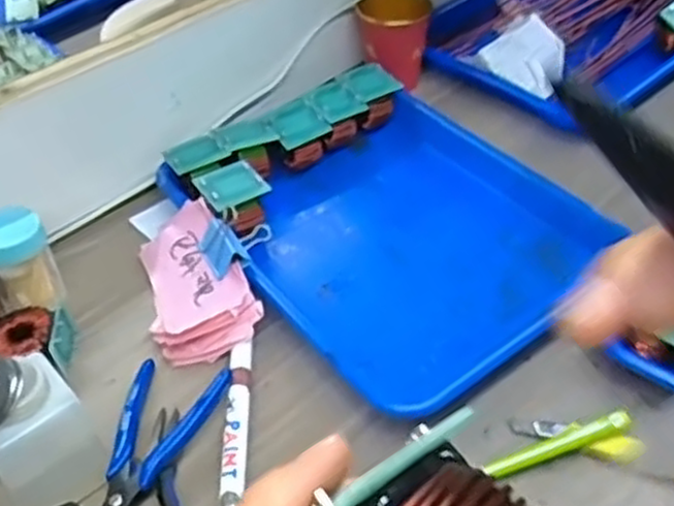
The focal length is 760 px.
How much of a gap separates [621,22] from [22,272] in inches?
26.58

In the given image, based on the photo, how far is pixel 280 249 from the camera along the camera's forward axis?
589 millimetres

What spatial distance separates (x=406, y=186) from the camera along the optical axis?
669mm

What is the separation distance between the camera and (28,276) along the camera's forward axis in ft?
1.775

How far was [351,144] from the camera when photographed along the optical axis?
2.308 ft

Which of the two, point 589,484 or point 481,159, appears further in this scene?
point 481,159

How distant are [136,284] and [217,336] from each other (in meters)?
0.110

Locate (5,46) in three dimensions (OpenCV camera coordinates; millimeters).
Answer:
(-336, -209, 770)

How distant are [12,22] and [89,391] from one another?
0.532 m

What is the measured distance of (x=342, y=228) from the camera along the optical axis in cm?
62.3

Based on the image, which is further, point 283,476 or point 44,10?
point 44,10

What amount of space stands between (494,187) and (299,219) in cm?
16.9

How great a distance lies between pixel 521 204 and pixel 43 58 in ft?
1.618

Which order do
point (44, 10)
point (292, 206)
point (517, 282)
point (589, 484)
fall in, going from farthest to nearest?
1. point (44, 10)
2. point (292, 206)
3. point (517, 282)
4. point (589, 484)

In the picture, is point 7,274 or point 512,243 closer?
point 7,274

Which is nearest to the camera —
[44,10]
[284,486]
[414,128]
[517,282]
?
[284,486]

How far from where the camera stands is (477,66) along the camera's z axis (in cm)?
75.1

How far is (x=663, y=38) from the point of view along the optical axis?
32.56 inches

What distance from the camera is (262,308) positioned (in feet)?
1.728

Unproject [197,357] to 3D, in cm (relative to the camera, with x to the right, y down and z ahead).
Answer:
(-9.6, 7.2, 52.1)

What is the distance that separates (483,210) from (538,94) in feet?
0.548

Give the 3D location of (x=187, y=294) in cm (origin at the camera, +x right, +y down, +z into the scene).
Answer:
(-10.9, 3.0, 55.2)

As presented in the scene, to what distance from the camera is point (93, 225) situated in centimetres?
66.4
